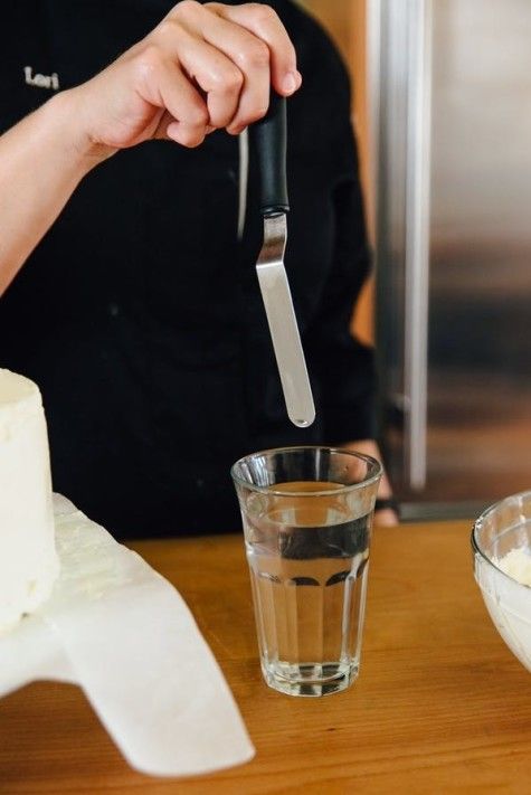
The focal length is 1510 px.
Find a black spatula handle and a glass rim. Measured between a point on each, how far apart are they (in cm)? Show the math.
Black spatula handle: at (272, 157), depth: about 89.7 cm
Glass rim: at (316, 492), depth: about 86.8 cm
Offset in the image plane: about 19.9 cm
Depth offset = 89.7 - 86.8 = 2.9 cm
Total distance = sqrt(offset in the image plane^2 + depth offset^2) = sqrt(19.9^2 + 2.9^2) = 20.1 cm
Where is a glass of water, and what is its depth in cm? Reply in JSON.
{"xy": [307, 560], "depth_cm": 86.9}
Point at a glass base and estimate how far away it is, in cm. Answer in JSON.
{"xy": [310, 678], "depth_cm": 87.4}
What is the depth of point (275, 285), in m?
0.879
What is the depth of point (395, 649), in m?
0.912
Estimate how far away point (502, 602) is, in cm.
82.7
